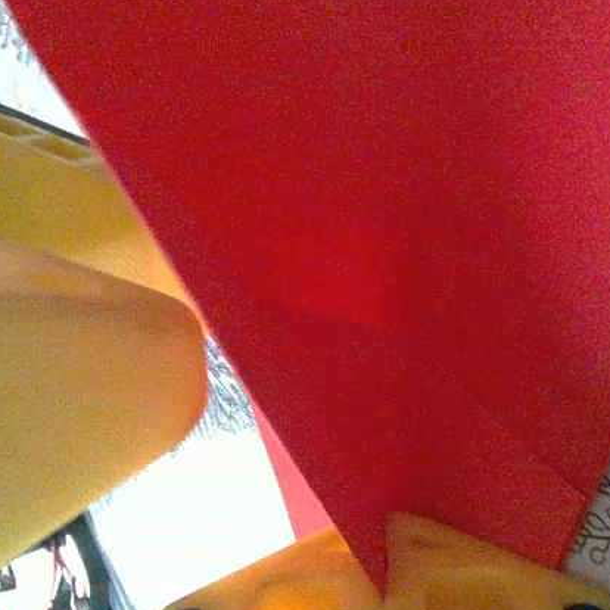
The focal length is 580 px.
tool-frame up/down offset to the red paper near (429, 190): Up: 5.6 centimeters
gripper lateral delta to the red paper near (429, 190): Right: 0.5 centimeters
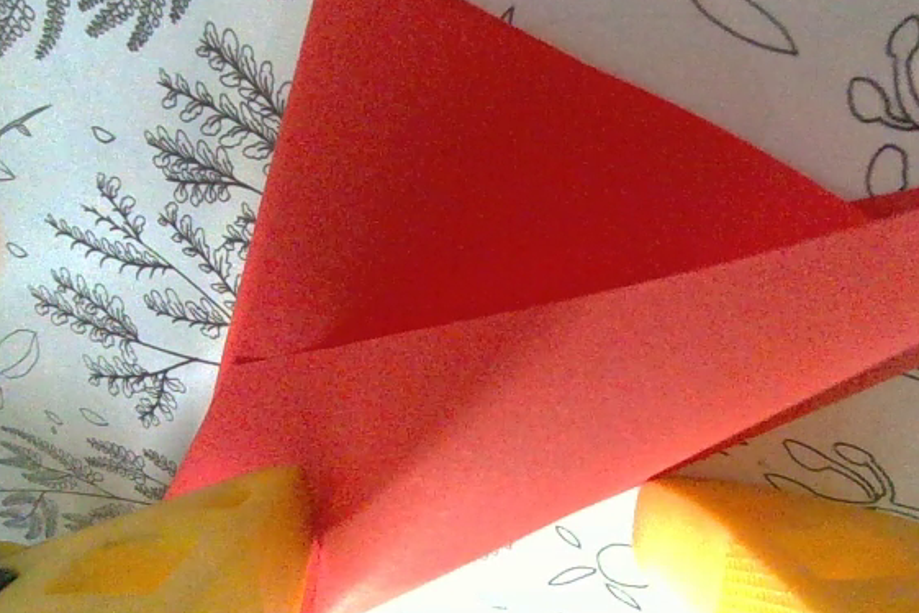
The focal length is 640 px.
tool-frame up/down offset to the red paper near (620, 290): Up: 3.6 centimeters
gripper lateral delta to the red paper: Right: 1.5 centimeters
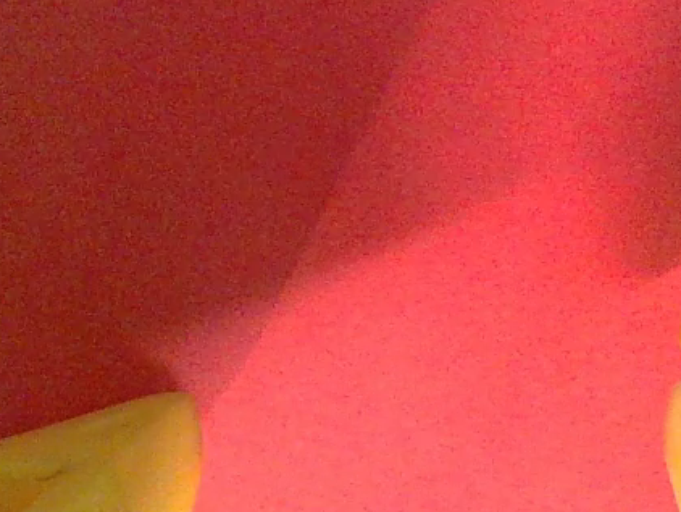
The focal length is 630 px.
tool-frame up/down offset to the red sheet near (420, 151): Up: 2.9 centimeters
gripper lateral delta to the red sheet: Left: 0.2 centimeters
